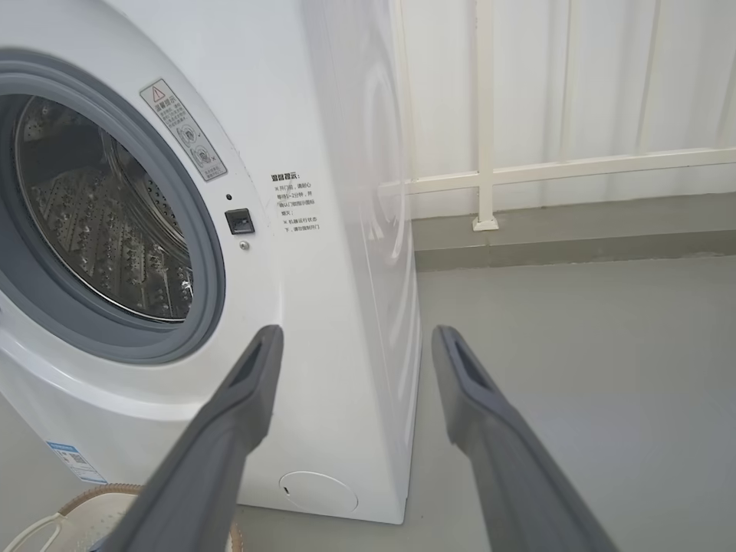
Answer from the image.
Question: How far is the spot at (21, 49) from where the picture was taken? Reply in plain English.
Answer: It's 10.4 inches away.

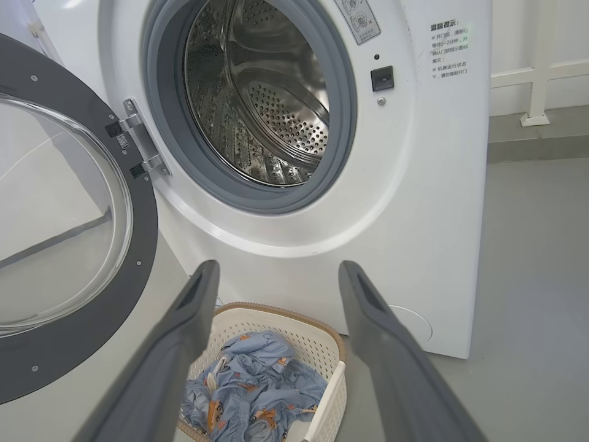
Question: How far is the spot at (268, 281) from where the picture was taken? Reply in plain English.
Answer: It's 22.7 inches away.

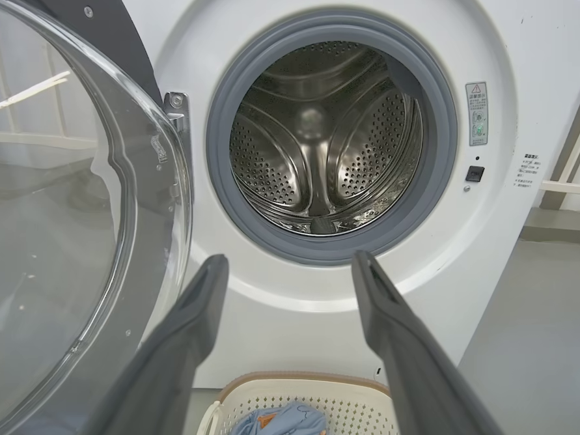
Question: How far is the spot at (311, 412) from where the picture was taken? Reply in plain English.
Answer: It's 18.5 inches away.

